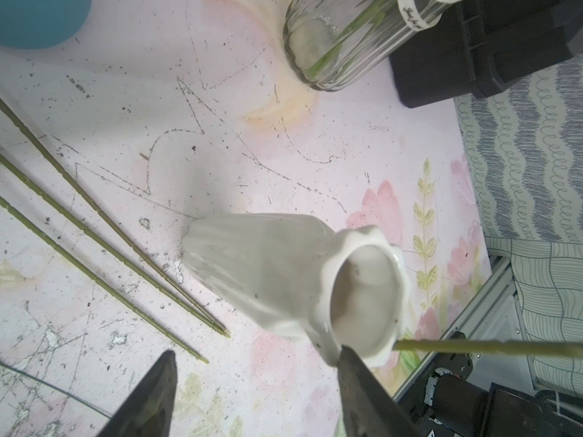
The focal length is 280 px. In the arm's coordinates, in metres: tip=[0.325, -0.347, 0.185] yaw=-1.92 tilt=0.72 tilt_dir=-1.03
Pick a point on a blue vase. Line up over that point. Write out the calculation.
Blue vase: at (21, 5)
Spot straight below the gripper: (164, 283)
Error right in the picture ≈ -0.092 m
Error up in the picture ≈ 0.161 m
Picture right, in the arm's axes = (cos(yaw), sin(yaw)) = (cos(-1.92), sin(-1.92)) = (-0.342, -0.940)
Picture up, in the arm's axes = (-sin(yaw), cos(yaw)) = (0.940, -0.342)
Move = error right · picture right + error up · picture up = -0.092 · (-0.342, -0.940) + 0.161 · (0.940, -0.342) = (0.183, 0.031) m
Target = tip + move = (0.325, -0.347) + (0.183, 0.031) = (0.508, -0.316) m
Length of the move = √(0.183² + 0.031²) = 0.186 m
Already lined up (within 0.02 m)? 0.186 ≥ 0.02, so no
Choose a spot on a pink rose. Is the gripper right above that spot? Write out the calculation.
Pink rose: at (380, 212)
Spot straight below the gripper: (164, 283)
Error right in the picture ≈ 0.281 m
Error up in the picture ≈ 0.063 m
Picture right, in the arm's axes = (cos(yaw), sin(yaw)) = (cos(-1.92), sin(-1.92)) = (-0.342, -0.940)
Picture up, in the arm's axes = (-sin(yaw), cos(yaw)) = (0.940, -0.342)
Move = error right · picture right + error up · picture up = 0.281 · (-0.342, -0.940) + 0.063 · (0.940, -0.342) = (-0.037, -0.286) m
Target = tip + move = (0.325, -0.347) + (-0.037, -0.286) = (0.288, -0.633) m
Length of the move = √((-0.037)² + (-0.286)²) = 0.288 m
Lined up (within 0.02 m)? 0.288 ≥ 0.02, so no
